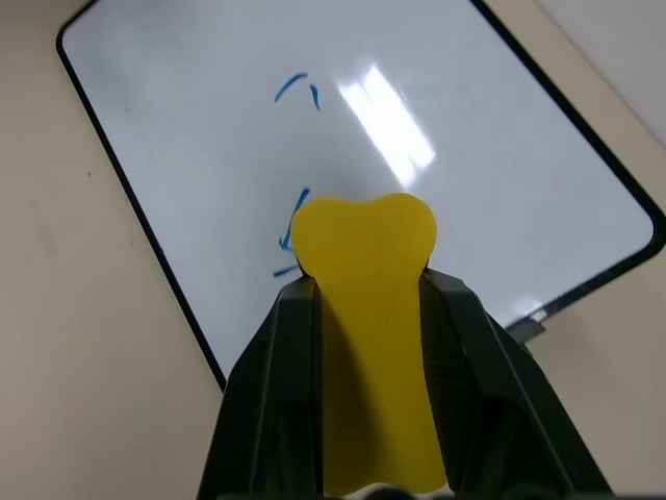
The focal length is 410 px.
1. Where along the depth axis is the eraser @ (x=366, y=313), counting from the camera?
(a) 6.6 centimeters (b) 9.4 centimeters
b
2. Can you tell if pixel (x=292, y=105) is closer to the camera than pixel (x=505, y=365)?
(a) No (b) Yes
a
3. quick q: pixel (x=442, y=93) farther from cam than pixel (x=216, y=140)?
(a) No (b) Yes
a
4. Pixel (x=270, y=280) or pixel (x=504, y=205): which one is nearer the camera?
(a) pixel (x=504, y=205) (b) pixel (x=270, y=280)
a
5. Is pixel (x=216, y=161) out past 50 centimeters from the camera?
(a) Yes (b) No
b
